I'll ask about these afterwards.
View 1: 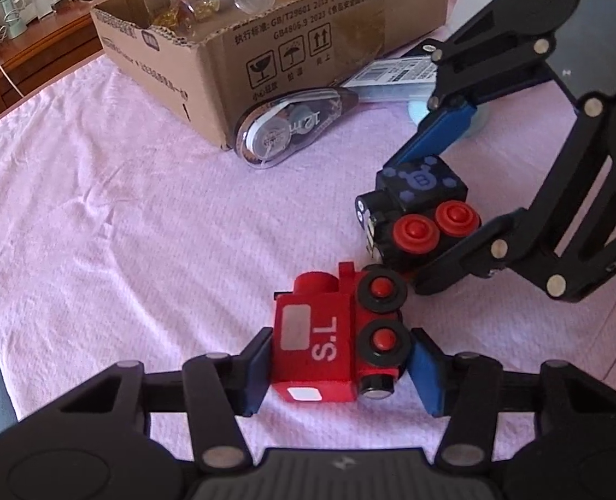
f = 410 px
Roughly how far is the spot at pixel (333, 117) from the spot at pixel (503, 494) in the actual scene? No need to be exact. 9 inches
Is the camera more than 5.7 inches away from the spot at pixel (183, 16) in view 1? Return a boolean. true
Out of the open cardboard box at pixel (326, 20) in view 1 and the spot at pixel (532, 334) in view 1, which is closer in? the spot at pixel (532, 334) in view 1
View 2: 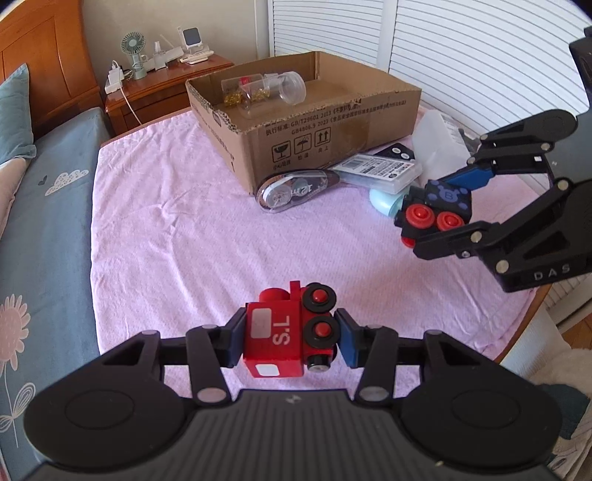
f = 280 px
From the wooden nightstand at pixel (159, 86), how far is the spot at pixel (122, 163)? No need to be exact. 24 inches
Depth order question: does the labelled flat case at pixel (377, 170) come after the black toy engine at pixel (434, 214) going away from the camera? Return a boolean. true
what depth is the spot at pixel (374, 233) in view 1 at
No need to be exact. 7 inches
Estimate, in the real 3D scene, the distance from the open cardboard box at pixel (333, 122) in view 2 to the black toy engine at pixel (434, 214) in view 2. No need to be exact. 6 inches
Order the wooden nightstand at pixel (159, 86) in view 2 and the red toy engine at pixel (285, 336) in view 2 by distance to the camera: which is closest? the red toy engine
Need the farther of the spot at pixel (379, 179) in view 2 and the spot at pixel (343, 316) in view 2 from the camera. the spot at pixel (379, 179) in view 2
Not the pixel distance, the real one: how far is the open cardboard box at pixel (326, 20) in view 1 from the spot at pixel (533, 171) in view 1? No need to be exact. 6 inches
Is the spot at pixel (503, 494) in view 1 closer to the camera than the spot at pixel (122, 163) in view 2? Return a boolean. true
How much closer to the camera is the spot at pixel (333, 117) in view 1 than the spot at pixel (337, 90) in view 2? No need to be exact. 7 inches
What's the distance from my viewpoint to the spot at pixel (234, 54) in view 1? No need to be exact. 8 inches
